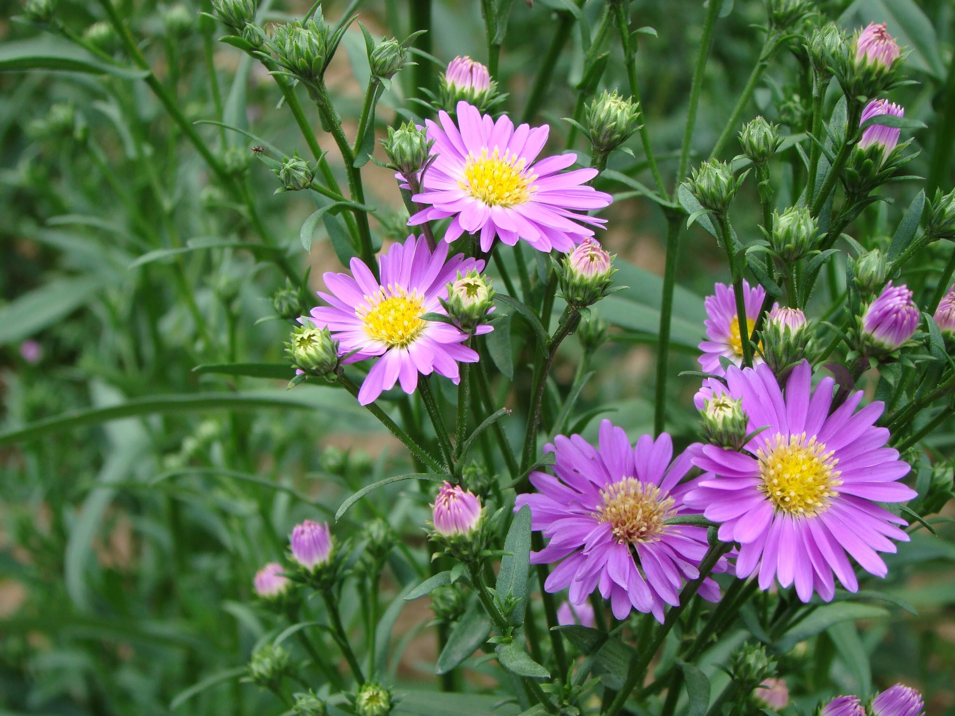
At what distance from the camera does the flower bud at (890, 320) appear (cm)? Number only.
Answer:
20.4
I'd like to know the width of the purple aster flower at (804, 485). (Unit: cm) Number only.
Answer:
3.8
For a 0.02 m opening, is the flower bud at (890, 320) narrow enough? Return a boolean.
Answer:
True
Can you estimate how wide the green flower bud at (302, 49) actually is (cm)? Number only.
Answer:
1.1
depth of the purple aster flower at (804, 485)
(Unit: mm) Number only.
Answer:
210
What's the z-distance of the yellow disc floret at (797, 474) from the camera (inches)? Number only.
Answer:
8.2
